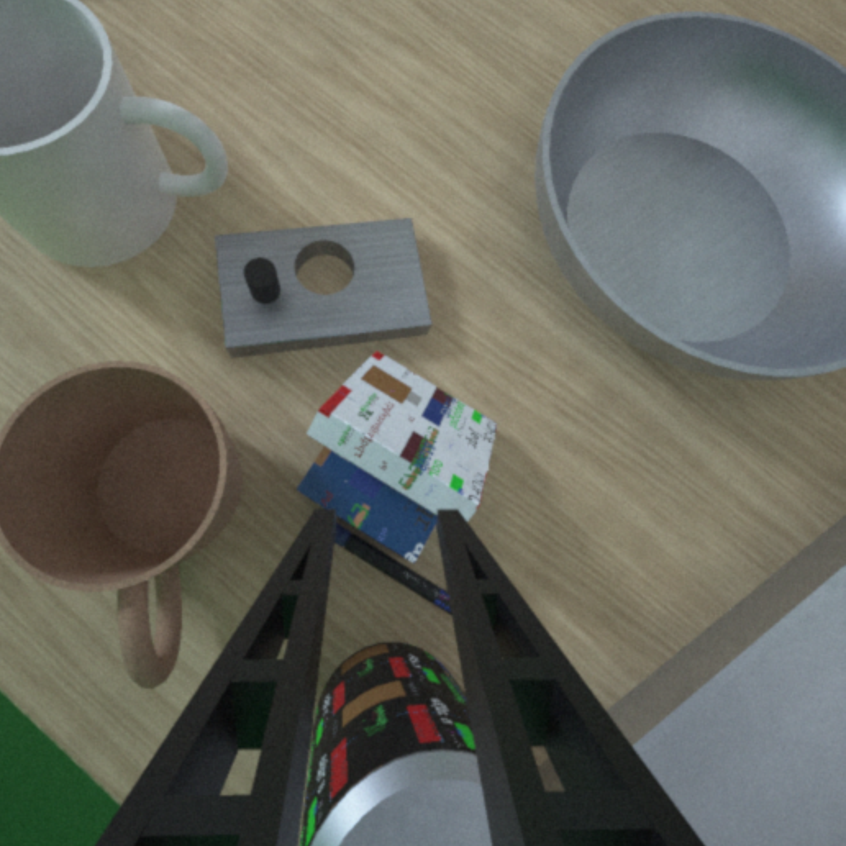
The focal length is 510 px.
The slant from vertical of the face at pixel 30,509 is 4°.
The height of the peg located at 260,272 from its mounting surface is 18 mm.
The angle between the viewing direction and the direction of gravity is 15°.
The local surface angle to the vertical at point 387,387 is 43°.
